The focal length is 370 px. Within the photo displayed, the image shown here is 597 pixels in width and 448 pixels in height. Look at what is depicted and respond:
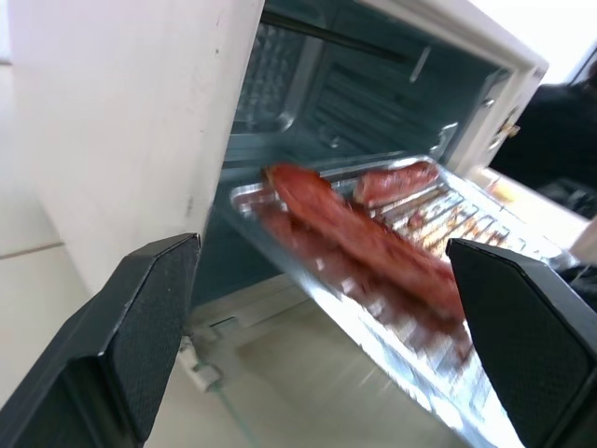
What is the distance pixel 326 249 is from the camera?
162 millimetres

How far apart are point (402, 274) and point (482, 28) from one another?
13.9 centimetres

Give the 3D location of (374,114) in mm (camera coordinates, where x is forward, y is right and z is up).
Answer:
(374, 77, 113)

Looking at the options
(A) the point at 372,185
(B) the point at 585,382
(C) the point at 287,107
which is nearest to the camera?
(B) the point at 585,382

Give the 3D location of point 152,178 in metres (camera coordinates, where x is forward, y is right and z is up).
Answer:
(0.130, -0.052, 0.017)

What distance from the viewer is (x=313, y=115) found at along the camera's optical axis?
1.347ft

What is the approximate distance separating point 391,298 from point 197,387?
104mm

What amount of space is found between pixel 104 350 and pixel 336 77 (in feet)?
1.24

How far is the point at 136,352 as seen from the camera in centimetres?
6.5

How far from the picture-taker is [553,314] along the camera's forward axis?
6.4cm

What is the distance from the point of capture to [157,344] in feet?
0.24

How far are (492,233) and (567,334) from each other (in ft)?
0.68

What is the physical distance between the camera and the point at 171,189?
0.414 feet

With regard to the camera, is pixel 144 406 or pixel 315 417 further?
pixel 315 417

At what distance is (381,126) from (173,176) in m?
0.29

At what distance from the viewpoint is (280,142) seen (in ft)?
1.34

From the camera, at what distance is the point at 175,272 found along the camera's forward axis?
85 millimetres

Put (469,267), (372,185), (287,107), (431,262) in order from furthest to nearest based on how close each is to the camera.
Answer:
(287,107) > (372,185) > (431,262) > (469,267)

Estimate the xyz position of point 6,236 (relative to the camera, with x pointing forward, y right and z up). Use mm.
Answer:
(214, -173, -7)

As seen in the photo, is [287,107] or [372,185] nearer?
[372,185]

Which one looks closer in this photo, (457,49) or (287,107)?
(457,49)

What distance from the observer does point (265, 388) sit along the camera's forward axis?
7.66 inches
